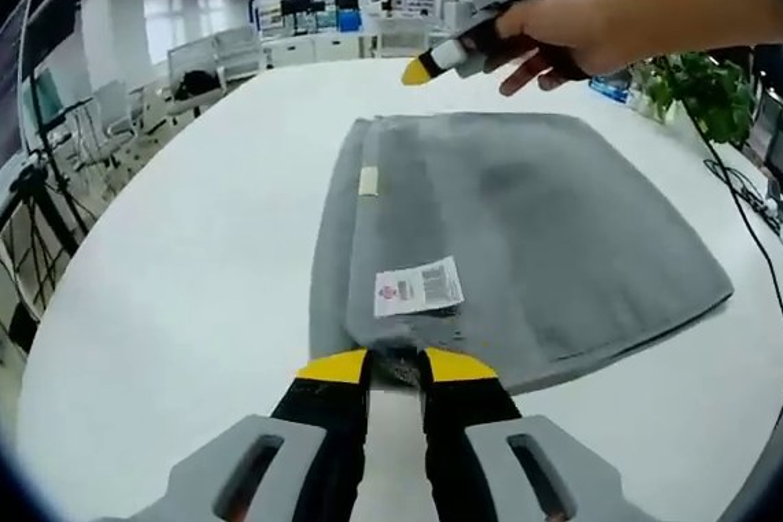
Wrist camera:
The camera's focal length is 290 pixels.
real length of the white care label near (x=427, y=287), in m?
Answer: 0.052 m
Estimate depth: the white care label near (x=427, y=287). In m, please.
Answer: 0.171 m
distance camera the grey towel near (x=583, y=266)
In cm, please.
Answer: 18.5 cm
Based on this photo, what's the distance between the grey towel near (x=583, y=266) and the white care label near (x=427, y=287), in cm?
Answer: 11.8 cm
